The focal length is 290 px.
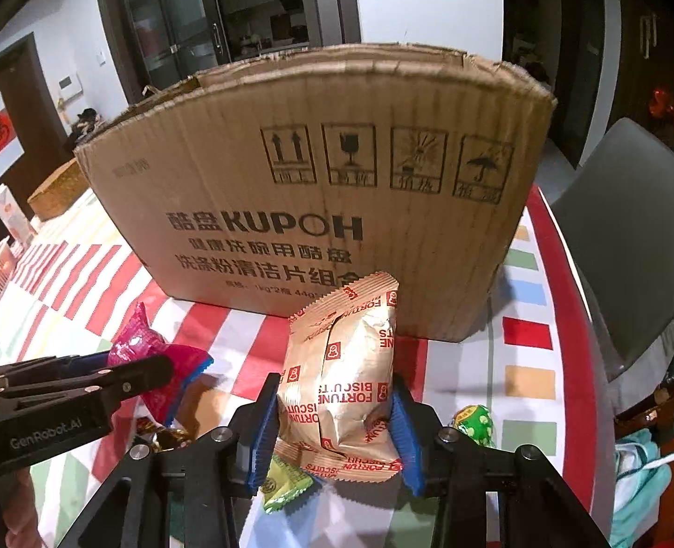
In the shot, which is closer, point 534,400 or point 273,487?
point 273,487

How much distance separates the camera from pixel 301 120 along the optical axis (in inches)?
3.20

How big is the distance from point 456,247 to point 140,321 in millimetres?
177

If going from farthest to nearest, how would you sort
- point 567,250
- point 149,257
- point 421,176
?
point 567,250 > point 149,257 > point 421,176

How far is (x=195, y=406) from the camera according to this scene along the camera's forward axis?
15.6 cm

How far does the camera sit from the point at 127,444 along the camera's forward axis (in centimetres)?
13.6

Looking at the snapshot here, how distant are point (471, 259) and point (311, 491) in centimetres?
13.9

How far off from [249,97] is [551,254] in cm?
26.1

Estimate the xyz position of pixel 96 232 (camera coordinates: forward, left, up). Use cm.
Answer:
(33.5, 37.9, 7.8)

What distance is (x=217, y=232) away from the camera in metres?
0.13

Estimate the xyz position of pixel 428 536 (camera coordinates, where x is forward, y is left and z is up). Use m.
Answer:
(0.095, -0.048, -0.133)

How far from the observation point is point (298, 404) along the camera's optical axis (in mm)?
96

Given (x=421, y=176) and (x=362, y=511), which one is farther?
(x=362, y=511)

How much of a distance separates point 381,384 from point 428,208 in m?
0.06

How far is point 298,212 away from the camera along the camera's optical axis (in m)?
0.11

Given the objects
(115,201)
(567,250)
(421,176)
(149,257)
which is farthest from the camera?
(567,250)

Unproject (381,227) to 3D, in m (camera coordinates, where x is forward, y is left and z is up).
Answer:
(0.109, -0.017, 0.018)

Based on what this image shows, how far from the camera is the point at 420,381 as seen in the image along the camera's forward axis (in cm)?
15.6

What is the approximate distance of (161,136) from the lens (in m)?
0.09

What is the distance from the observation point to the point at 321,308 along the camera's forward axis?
12.2 cm

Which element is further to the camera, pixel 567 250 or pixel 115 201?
pixel 567 250

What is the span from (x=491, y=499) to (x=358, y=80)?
19.4 cm

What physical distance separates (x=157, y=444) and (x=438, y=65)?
0.22 m
